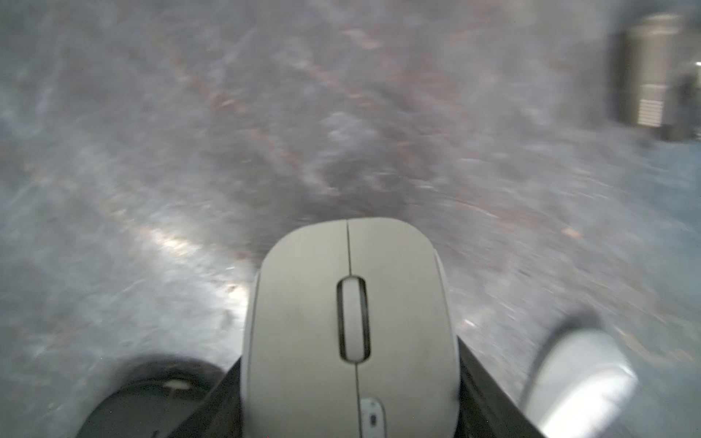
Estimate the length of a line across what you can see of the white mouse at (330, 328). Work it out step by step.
Actual size: about 5.5 cm
Edges: (245, 328), (452, 328)
Apparent size = 452 - 245 = 207 px
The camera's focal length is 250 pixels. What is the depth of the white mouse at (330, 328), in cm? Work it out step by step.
Distance from the camera = focal length * actual size / apparent size = 250 * 5.5 / 207 = 6.6 cm
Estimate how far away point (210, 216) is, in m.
0.110
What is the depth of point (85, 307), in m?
0.105
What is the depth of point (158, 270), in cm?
10.9
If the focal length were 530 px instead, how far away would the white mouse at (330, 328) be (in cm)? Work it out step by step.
Distance from the camera = focal length * actual size / apparent size = 530 * 5.5 / 207 = 14.1 cm
